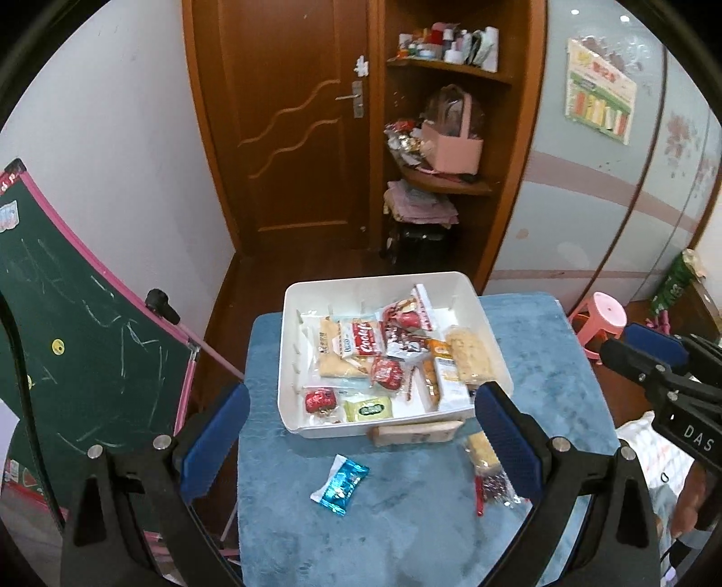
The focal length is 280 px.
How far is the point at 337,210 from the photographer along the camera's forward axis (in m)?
1.523

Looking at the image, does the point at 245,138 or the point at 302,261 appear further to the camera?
the point at 302,261

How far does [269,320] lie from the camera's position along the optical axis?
52.1 centimetres

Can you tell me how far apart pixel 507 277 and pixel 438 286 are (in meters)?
0.791

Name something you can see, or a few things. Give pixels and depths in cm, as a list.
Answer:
- blue-covered bench (406, 533): 27.8 cm
- blue-wrapped candy (340, 484): 31.2 cm
- red Cookie pack (363, 341): 44.2 cm
- green packet (368, 407): 39.7 cm

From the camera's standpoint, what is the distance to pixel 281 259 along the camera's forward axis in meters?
1.672

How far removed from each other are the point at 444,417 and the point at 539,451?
29.4 cm

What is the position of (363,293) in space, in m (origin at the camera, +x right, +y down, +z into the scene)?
(0.008, -0.022, 0.490)

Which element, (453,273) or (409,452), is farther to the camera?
(453,273)

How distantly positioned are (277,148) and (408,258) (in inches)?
34.25

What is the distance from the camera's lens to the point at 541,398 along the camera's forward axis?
39.4 centimetres

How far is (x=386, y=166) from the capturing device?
51.49 inches

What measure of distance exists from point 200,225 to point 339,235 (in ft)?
2.672

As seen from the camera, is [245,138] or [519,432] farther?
[245,138]

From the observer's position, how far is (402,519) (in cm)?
29.3

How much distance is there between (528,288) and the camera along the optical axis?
1.154 metres

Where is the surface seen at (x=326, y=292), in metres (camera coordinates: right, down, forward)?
(-0.055, -0.023, 0.480)

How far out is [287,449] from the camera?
0.364 m
